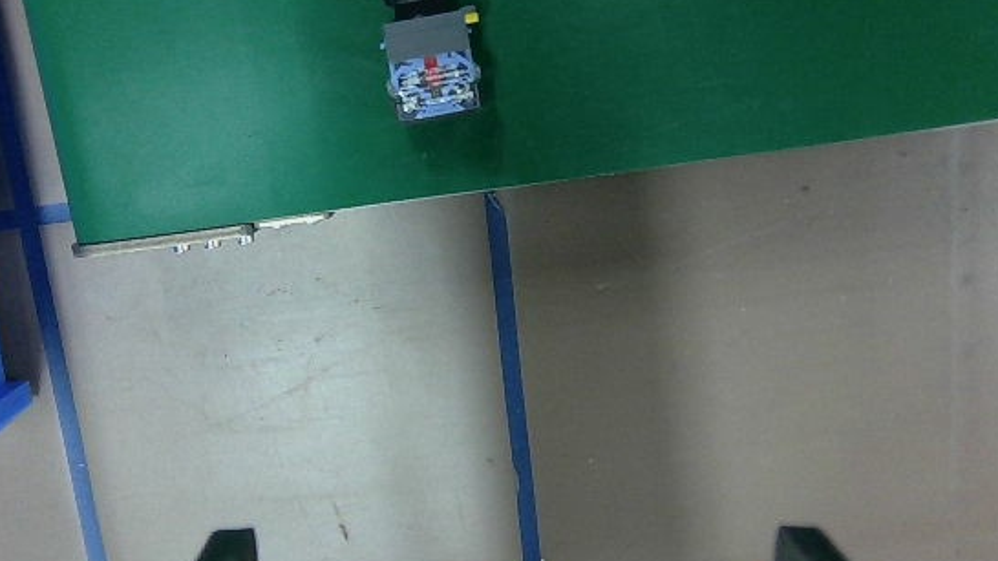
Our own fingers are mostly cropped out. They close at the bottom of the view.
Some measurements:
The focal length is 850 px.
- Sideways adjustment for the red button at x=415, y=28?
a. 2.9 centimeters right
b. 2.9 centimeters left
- b.
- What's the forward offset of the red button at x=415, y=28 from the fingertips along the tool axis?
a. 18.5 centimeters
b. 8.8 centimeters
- a.
